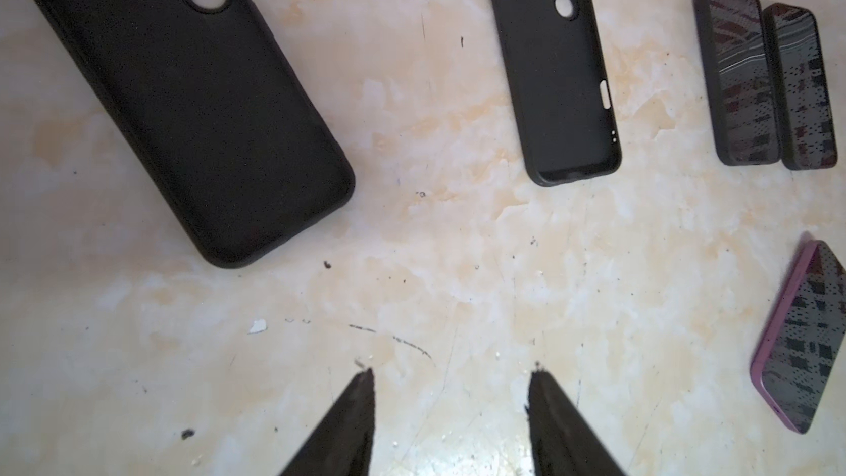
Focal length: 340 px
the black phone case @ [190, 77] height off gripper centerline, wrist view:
6.4 centimeters up
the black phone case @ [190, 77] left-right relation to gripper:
Left
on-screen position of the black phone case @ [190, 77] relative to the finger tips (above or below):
Above
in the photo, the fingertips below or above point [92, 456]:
Above
